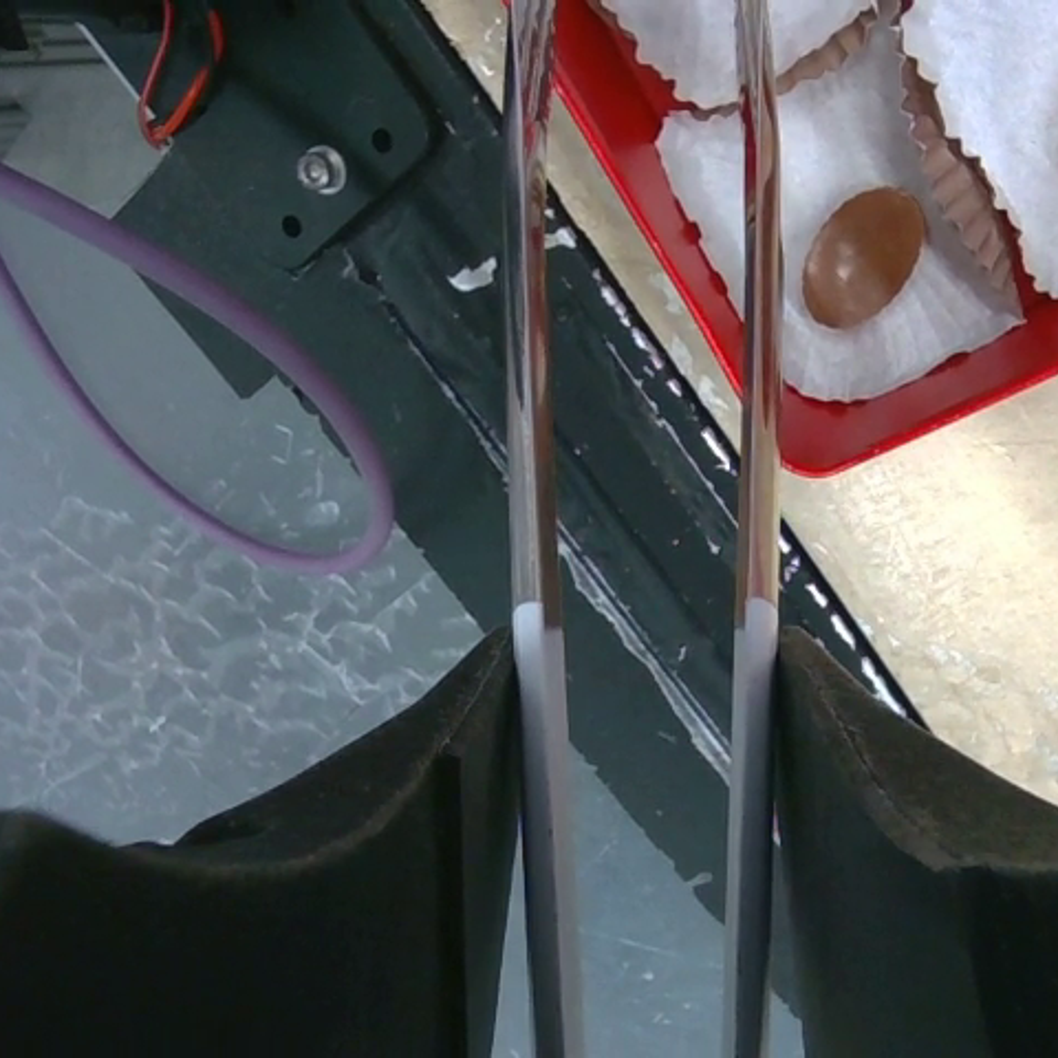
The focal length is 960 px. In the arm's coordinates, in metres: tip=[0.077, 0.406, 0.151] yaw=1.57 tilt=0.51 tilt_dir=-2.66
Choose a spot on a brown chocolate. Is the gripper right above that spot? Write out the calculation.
Brown chocolate: at (865, 254)
Going straight down, the gripper lands at: (775, 393)
Error right in the picture ≈ 0.023 m
Error up in the picture ≈ 0.042 m
Picture right, in the arm's axes = (cos(yaw), sin(yaw)) = (cos(1.57), sin(1.57)) = (0.001, 1.000)
Picture up, in the arm's axes = (-sin(yaw), cos(yaw)) = (-1.000, 0.001)
Move = error right × picture right + error up × picture up = 0.023 × (0.001, 1.000) + 0.042 × (-1.000, 0.001) = (-0.042, 0.023) m
Goal = tip + move = (0.077, 0.406) + (-0.042, 0.023) = (0.035, 0.429) m
Distance to move = √((-0.042)² + 0.023²) = 0.048 m
Lined up (within 0.02 m)? 0.048 ≥ 0.02, so no
